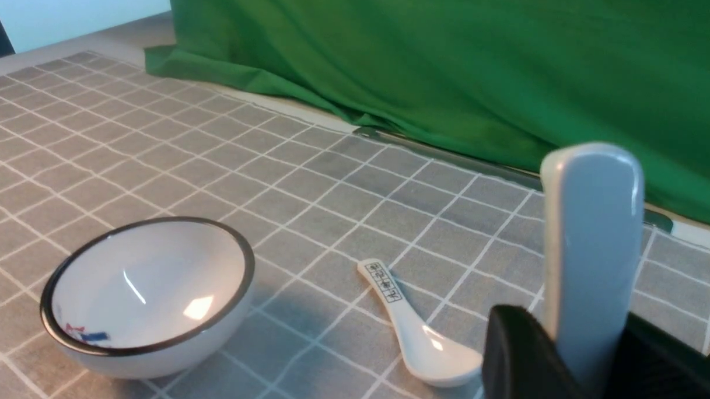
Has point (667, 24) got more than 50 cm of space between it and the camera? Return JSON.
Answer: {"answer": false}
In this image, is point (198, 329) over 10 cm away from the camera? Return JSON.
Answer: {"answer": true}
Can you tell how far point (497, 332) is from the camera? In centimeters, please. Return JSON.
Answer: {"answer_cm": 10.0}
From this vantage point, how far off is point (335, 214)? In centimeters, please. Return JSON.
Answer: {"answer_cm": 43.2}
